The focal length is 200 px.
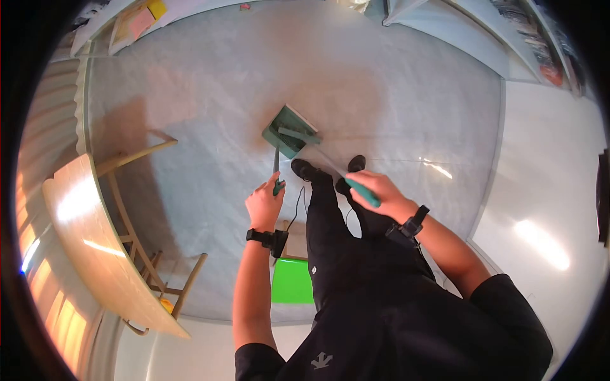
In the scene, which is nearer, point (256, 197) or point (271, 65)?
point (256, 197)

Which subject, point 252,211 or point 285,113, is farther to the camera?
point 285,113

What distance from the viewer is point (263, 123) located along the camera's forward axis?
1099 millimetres

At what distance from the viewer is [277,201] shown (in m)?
0.467

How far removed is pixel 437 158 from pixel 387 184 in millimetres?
1288

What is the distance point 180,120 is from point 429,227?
136.9 centimetres

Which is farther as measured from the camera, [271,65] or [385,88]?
[385,88]

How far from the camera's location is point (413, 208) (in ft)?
1.267

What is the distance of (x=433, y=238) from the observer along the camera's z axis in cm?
33.8

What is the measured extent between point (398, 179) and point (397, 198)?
110.1cm

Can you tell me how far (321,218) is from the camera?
749 mm

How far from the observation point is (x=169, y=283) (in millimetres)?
1524

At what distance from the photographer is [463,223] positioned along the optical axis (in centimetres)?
171.8

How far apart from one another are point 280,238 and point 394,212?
269 mm

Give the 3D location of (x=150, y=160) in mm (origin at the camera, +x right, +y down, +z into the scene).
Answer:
(-1153, -263, 986)

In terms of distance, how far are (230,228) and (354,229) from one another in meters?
0.906

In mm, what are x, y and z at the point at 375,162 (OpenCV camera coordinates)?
(418, -247, 1292)

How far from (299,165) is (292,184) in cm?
12.6

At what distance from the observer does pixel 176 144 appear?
1017 mm

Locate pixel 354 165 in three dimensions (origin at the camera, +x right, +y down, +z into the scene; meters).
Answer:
(0.253, -0.207, 1.234)

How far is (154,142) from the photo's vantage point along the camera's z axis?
933mm

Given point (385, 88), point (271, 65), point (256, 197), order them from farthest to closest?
point (385, 88)
point (271, 65)
point (256, 197)

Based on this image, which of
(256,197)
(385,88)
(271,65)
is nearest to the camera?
(256,197)
